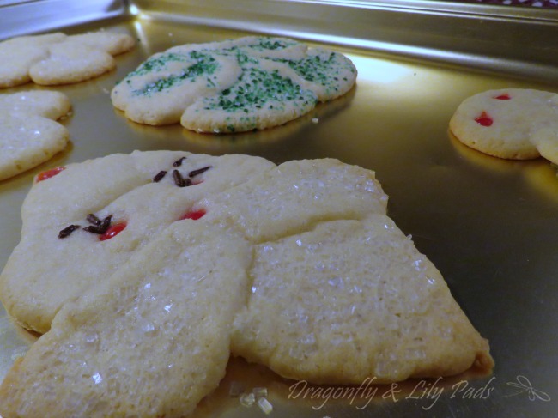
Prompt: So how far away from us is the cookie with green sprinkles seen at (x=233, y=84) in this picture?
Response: 222 millimetres.

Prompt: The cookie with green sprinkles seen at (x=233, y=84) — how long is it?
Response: 70 millimetres.

